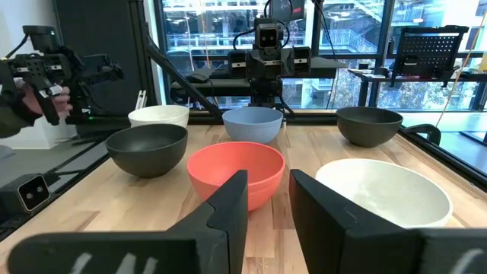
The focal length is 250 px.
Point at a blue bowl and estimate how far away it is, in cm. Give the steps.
Position in the image: (249, 129)
Endpoints: (224, 121), (279, 127)
Size in pixels = sqrt((279 - 224)^2 + (127 - 121)^2) = 55 px
Actual size: about 13.1 cm
Distance = focal length * actual size / size in pixels = 250 * 13.1 / 55 = 59.5 cm
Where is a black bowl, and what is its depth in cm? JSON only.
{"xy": [157, 139], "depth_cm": 53.9}
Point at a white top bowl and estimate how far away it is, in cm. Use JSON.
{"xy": [394, 192], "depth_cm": 35.7}
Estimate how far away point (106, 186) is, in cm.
45.3
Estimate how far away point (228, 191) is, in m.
0.08
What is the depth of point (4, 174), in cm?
216.8
